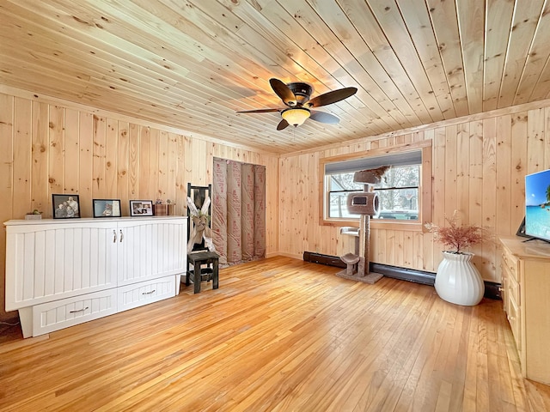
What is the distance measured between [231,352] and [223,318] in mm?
570

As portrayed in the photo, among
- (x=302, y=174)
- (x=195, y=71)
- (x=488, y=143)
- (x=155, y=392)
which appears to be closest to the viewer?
(x=155, y=392)

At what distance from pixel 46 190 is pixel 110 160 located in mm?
723

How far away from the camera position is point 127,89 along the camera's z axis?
2.39 metres

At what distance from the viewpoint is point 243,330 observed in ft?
7.07

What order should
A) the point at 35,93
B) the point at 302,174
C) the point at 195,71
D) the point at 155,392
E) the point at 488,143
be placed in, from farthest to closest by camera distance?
the point at 302,174 > the point at 488,143 > the point at 35,93 > the point at 195,71 > the point at 155,392

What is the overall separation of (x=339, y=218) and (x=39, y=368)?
13.8ft

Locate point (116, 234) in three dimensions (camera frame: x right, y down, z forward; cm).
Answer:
(-174, 32, 251)

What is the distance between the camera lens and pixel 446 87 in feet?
7.58

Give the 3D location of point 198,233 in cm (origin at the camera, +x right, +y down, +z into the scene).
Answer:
(-120, 42, 359)

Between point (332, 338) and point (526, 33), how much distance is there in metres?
2.70

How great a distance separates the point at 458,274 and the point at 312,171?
9.65 ft

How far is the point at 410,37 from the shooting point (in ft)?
5.32

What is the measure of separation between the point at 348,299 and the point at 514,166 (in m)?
2.61

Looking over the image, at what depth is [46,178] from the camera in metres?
2.55

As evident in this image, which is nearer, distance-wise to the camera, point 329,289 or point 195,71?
point 195,71

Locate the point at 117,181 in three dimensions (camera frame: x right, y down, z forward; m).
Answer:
(-2.09, -0.32, 3.04)

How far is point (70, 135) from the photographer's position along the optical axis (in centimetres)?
269

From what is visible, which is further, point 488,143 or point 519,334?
point 488,143

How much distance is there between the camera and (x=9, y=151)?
2.35m

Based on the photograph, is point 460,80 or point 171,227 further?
point 171,227

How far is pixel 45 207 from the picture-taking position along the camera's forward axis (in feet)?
8.31

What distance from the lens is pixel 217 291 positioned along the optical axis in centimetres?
312
